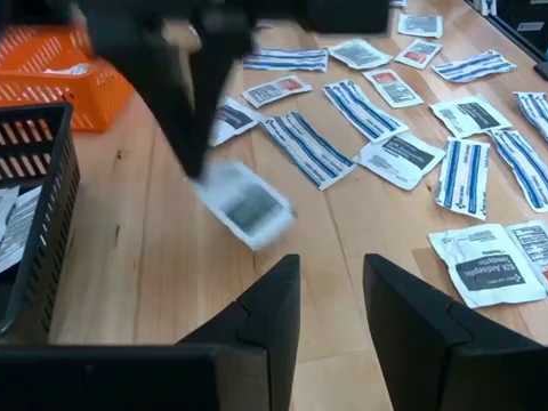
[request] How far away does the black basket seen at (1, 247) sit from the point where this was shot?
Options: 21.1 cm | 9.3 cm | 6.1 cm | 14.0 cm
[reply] 21.1 cm
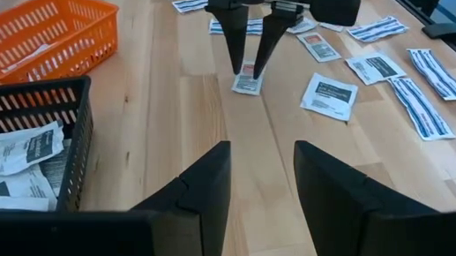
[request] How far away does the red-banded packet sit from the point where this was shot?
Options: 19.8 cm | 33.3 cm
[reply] 33.3 cm
